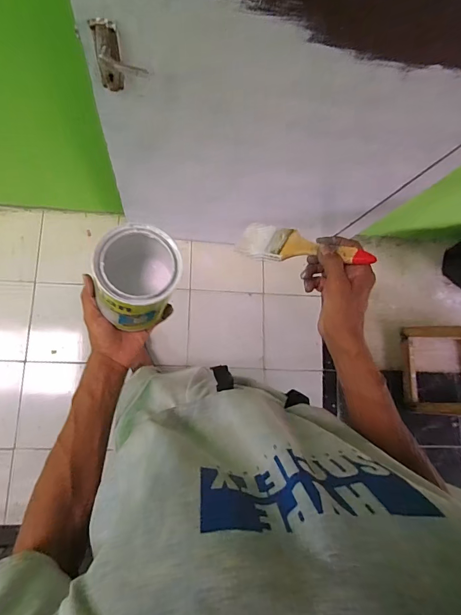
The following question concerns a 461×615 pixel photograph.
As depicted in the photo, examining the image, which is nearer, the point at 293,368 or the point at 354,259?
the point at 354,259

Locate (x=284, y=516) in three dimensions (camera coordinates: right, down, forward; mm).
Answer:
(31, 126, 237)

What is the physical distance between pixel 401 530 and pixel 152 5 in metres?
0.682

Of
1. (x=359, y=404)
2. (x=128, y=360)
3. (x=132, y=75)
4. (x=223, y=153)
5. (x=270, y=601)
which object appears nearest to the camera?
(x=270, y=601)

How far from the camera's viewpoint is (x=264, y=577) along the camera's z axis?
187 millimetres

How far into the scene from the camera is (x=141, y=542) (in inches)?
8.81

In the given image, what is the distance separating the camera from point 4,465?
128.0 cm

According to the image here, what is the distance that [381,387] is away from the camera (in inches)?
17.26

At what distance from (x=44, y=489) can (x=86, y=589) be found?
225 millimetres

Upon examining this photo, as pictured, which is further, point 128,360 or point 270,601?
point 128,360

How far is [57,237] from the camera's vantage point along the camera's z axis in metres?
1.425

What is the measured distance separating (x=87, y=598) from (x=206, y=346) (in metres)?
1.317

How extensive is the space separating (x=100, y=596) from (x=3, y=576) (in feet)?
0.579

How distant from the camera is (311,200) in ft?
3.671

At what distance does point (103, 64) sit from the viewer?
600 mm

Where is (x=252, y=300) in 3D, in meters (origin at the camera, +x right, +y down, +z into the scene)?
(0.087, -0.037, 1.553)

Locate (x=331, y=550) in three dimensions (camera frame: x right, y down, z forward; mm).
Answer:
(50, 122, 202)

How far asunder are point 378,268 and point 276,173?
110.6cm

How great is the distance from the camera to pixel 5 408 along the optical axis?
1.314 m

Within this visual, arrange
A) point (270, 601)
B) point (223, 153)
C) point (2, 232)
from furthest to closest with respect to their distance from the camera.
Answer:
point (2, 232), point (223, 153), point (270, 601)

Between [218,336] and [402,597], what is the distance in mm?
1357

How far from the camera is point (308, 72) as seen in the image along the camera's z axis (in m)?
0.664

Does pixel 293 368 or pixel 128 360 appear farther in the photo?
pixel 293 368
